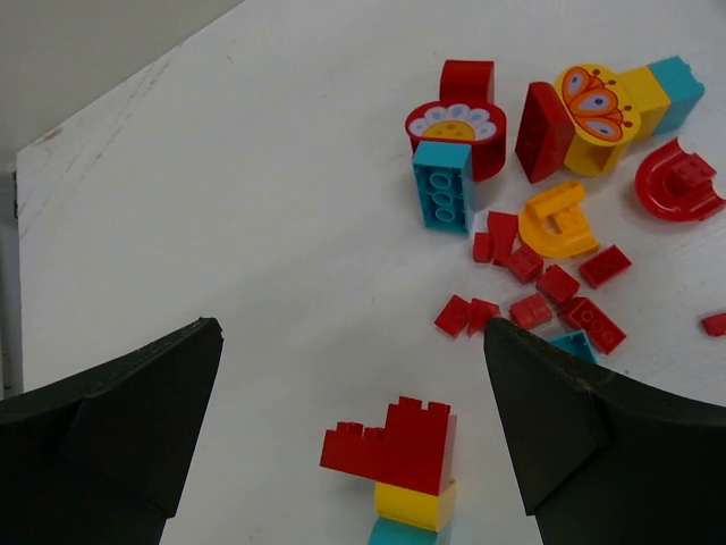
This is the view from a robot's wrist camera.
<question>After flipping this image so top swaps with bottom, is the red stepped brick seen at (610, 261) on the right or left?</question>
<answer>Right.</answer>
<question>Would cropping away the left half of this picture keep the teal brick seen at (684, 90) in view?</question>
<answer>Yes.</answer>
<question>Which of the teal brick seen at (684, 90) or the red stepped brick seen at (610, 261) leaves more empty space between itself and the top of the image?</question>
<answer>The red stepped brick.</answer>
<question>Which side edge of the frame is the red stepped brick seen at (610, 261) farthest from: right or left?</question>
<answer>Left.</answer>
